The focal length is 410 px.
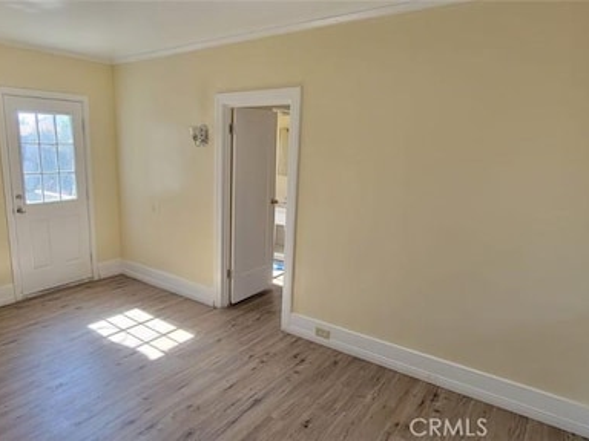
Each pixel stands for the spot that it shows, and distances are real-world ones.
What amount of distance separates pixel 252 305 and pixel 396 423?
195cm

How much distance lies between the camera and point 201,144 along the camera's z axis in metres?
3.85

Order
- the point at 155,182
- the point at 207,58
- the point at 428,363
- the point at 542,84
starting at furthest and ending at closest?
1. the point at 155,182
2. the point at 207,58
3. the point at 428,363
4. the point at 542,84

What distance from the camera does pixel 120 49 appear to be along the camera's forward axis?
152 inches

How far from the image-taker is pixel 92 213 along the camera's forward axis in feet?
14.5

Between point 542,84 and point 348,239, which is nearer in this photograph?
point 542,84

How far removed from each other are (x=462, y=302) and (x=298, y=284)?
1226 mm

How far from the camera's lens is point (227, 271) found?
4.03m

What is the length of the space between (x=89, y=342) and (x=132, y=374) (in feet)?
2.14

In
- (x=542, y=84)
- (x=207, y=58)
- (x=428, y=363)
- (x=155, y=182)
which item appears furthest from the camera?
(x=155, y=182)

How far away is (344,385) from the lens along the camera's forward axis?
114 inches

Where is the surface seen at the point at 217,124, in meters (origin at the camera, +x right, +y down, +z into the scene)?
(-0.72, -0.87, 3.69)

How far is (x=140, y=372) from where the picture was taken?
280cm

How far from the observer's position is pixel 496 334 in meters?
2.78

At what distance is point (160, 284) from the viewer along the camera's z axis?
176 inches

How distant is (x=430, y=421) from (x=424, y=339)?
57 cm

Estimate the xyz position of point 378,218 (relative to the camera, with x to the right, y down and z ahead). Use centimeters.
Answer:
(57, -2, 303)

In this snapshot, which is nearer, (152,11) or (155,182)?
(152,11)

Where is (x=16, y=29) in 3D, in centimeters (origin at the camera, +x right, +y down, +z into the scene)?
(-228, -157, 310)

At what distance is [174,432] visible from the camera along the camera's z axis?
227 cm

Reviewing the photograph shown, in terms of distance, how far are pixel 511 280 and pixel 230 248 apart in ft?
7.61

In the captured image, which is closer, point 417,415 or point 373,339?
point 417,415

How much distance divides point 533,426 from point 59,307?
3880mm
